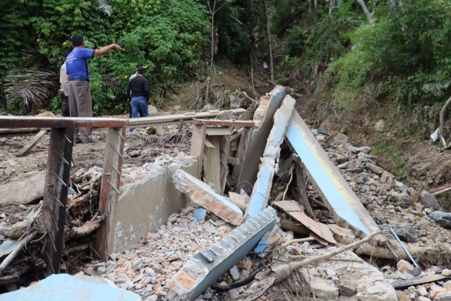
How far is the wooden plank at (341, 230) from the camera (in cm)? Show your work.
Edge pixels: (326, 225), (351, 233)
Actual size ≈ 34.8 cm
Size in the image = √((351 - 326)² + (233 - 225)²) = 26 px
Focal length ≈ 450 px
Depth = focal length · actual size / size in the image = 450 · 34.8 / 26 = 602.3 cm
